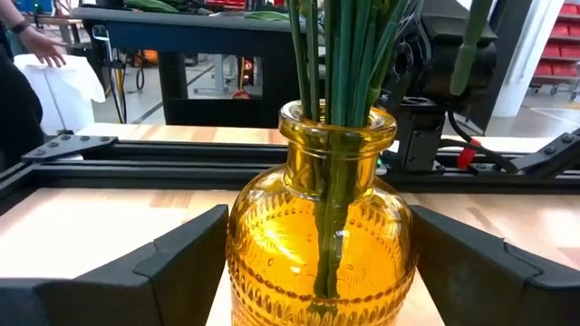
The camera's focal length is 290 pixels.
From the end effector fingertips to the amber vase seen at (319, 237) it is 30 millimeters.
